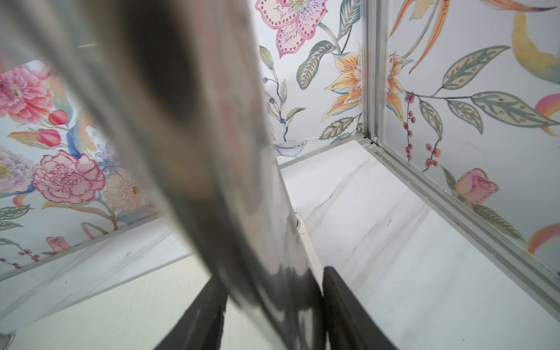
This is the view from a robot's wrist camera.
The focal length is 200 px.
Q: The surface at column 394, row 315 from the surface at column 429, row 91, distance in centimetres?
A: 33.8 cm
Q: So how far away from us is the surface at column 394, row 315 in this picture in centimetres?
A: 23.5 cm
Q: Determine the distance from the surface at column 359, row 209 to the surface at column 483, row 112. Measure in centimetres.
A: 21.5 cm
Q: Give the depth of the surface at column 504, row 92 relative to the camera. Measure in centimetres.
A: 24.3 cm
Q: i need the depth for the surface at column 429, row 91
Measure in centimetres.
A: 34.4 cm
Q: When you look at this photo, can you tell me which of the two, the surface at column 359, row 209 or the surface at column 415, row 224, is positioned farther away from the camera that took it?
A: The surface at column 359, row 209
